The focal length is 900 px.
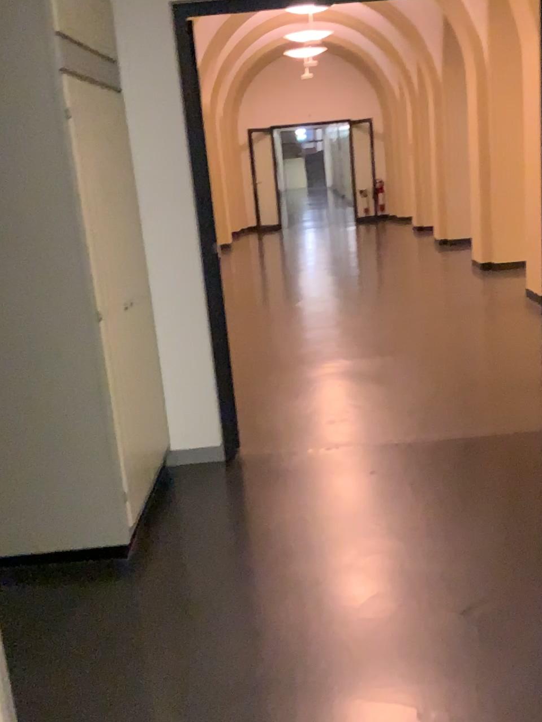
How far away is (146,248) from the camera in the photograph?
14.2 ft

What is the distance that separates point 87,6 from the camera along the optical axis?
374 centimetres

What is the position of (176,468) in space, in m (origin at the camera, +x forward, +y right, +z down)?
(4.59, -0.48, 0.55)

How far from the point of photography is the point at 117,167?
4205mm

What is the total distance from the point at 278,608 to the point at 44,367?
1.23 m

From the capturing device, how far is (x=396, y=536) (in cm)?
354

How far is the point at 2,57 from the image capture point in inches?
125

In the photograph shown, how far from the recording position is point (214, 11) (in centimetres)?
420

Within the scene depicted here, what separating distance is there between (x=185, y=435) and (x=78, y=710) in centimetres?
215

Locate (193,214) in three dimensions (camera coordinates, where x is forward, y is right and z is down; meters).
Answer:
(4.49, -0.38, -0.72)

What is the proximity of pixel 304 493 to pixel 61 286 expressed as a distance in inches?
58.0

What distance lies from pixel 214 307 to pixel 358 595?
196 centimetres

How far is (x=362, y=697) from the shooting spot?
2505mm

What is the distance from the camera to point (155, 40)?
4255 millimetres

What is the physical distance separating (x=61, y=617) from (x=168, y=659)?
0.52 metres

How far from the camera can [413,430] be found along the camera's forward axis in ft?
15.7

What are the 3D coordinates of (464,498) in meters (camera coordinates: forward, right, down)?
(3.87, 0.84, 0.60)
